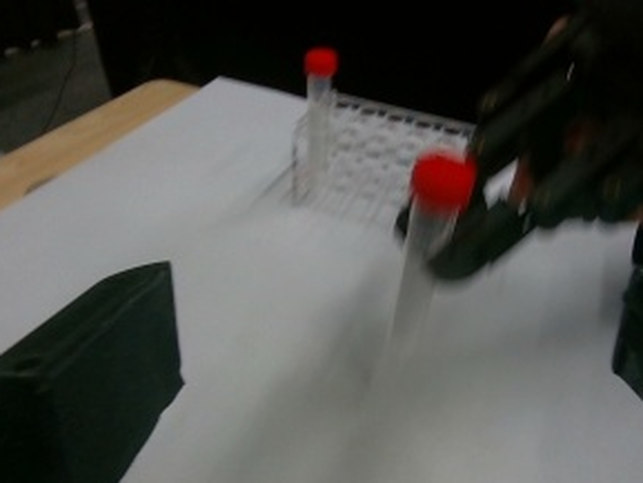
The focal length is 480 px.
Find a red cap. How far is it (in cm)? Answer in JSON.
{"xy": [443, 172], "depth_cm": 15.8}
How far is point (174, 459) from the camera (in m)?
0.250
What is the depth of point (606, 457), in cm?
27.0
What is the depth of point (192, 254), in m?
0.364
